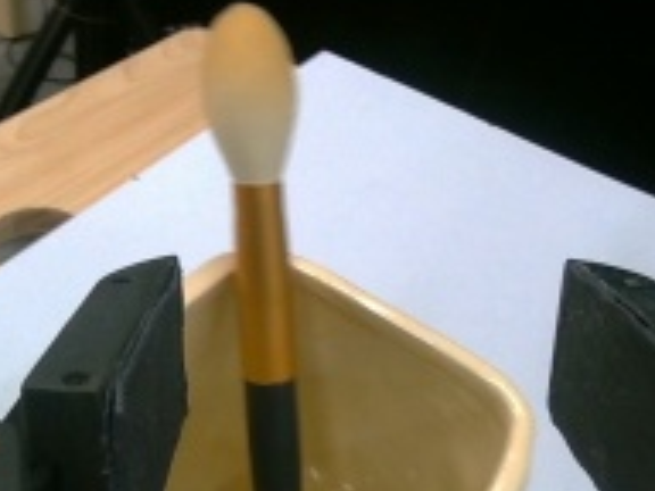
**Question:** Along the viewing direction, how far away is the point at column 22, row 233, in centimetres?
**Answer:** The estimated depth of the point at column 22, row 233 from the camera is 35.2 cm.

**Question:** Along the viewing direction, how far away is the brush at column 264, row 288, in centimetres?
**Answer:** The estimated depth of the brush at column 264, row 288 from the camera is 16.7 cm.

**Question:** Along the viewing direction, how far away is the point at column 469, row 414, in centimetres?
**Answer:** The estimated depth of the point at column 469, row 414 from the camera is 16.8 cm.

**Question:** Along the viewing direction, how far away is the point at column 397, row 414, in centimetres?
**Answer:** The estimated depth of the point at column 397, row 414 from the camera is 18.3 cm.

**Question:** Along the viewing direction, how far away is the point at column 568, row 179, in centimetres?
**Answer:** The estimated depth of the point at column 568, row 179 from the camera is 44.8 cm.

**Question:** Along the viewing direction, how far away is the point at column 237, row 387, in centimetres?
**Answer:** The estimated depth of the point at column 237, row 387 from the camera is 20.1 cm.

